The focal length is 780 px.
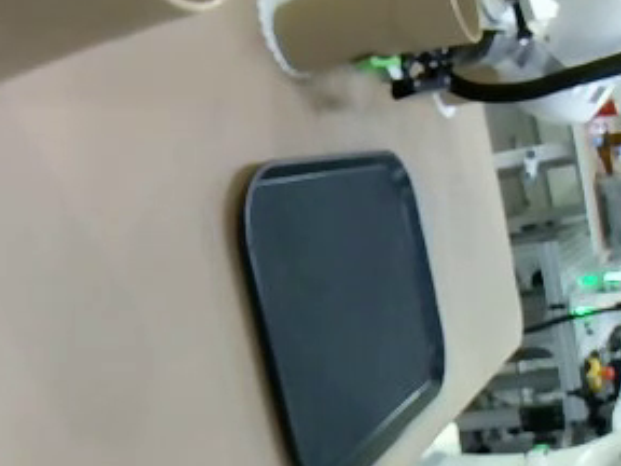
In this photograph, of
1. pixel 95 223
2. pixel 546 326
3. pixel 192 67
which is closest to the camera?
pixel 95 223

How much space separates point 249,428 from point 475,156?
704 millimetres

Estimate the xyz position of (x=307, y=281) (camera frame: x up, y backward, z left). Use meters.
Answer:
(-0.039, -0.629, 0.003)

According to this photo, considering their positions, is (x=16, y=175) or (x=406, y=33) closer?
(x=16, y=175)

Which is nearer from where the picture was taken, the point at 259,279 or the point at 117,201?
the point at 117,201

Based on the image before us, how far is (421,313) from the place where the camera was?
829 millimetres

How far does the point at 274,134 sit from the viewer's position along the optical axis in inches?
24.63

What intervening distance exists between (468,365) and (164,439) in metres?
0.570

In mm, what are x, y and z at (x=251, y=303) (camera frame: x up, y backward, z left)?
(-49, -557, 42)

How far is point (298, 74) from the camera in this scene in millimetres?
679

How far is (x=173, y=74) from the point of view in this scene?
0.522 meters

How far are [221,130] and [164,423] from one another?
215mm

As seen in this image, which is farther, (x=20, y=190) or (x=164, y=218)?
(x=164, y=218)

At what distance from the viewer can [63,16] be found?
27.4 centimetres

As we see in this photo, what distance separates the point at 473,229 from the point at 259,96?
1.708ft

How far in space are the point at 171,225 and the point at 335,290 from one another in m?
0.212

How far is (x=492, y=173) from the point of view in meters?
1.190

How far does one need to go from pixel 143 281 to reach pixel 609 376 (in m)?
2.316

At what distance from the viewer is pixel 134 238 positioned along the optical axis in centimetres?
46.0

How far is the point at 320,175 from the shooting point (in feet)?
2.215

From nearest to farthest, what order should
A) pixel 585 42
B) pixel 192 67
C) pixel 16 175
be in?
pixel 16 175 < pixel 192 67 < pixel 585 42

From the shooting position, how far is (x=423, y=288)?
2.753 ft

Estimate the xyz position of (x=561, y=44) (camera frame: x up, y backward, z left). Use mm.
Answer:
(195, -749, -247)
